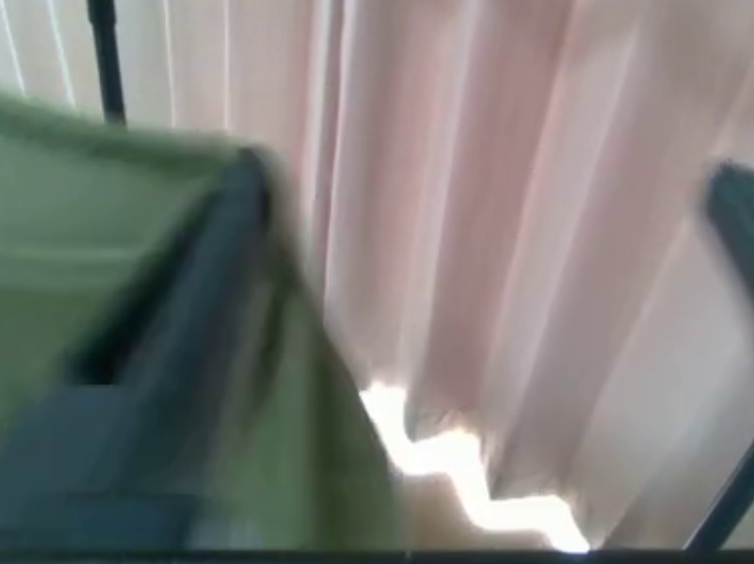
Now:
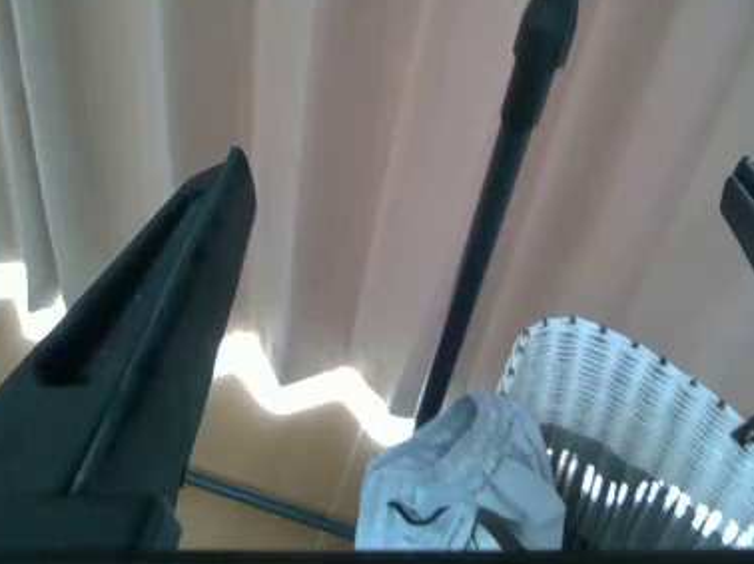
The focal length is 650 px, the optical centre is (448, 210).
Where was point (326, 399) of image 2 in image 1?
[530, 525]
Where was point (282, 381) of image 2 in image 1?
[492, 495]
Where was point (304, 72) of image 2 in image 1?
[570, 224]
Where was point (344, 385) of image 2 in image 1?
[550, 515]
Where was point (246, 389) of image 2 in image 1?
[455, 493]
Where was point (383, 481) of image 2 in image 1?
out of view
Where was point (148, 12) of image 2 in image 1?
[442, 153]
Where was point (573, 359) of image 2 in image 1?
out of view
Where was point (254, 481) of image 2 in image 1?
out of view
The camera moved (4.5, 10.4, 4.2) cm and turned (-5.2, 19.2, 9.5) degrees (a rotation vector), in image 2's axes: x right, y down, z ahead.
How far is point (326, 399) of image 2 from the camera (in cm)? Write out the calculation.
Same point in image 1: (530, 525)
Lens distortion: small
Corrected for the turn = (530, 525) rotated by (5.2, -19.2, -9.5) degrees = (357, 456)
Parallax in y = 456 - 399 = 57 px
Pixels from centre = 456 - 210 = 246 px
Depth = (focal length * move down - pixels from centre * move ahead) / parallax = (650 * 10.4 - 246 * 4.2) / 57 = (6760 - 1033.2) / 57 = 5726.8 / 57 = 100.5 cm
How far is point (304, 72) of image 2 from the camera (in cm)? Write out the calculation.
Same point in image 1: (570, 224)
Lens distortion: small
Corrected for the turn = (570, 224) rotated by (5.2, -19.2, -9.5) degrees = (347, 163)
Parallax in y = 163 - 72 = 91 px
Pixels from centre = 163 - 210 = -47 px
Depth = (focal length * move down - pixels from centre * move ahead) / parallax = (650 * 10.4 - (-47) * 4.2) / 91 = (6760 - (-197.4)) / 91 = 6957.4 / 91 = 76.5 cm
